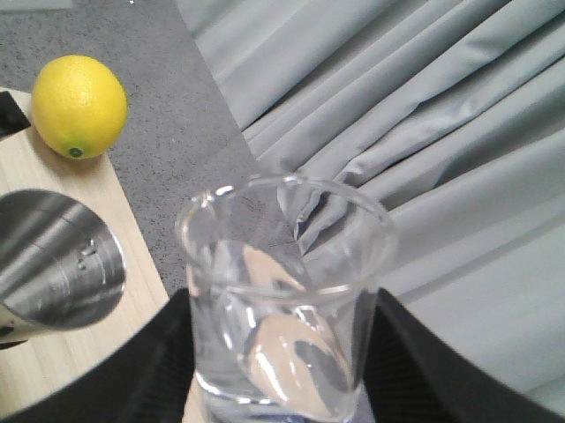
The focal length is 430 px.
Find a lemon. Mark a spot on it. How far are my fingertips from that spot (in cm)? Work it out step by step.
Where the fingertips would meet: pixel (288, 319), depth ≈ 11.7 cm
Lemon: pixel (79, 100), depth ≈ 29.7 cm
Ahead = object depth − fingertip depth = 29.7 − 11.7 = 18.0 cm
Right of the fingertips ≈ -14.1 cm
Down from the fingertips ≈ -10.1 cm
Straight-line distance = √(ahead² + right² + down²) = √(18.0² + (-14.1)² + (-10.1)²) = 25.0 cm
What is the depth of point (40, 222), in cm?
13.9
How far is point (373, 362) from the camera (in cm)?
10.4
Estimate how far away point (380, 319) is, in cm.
9.8
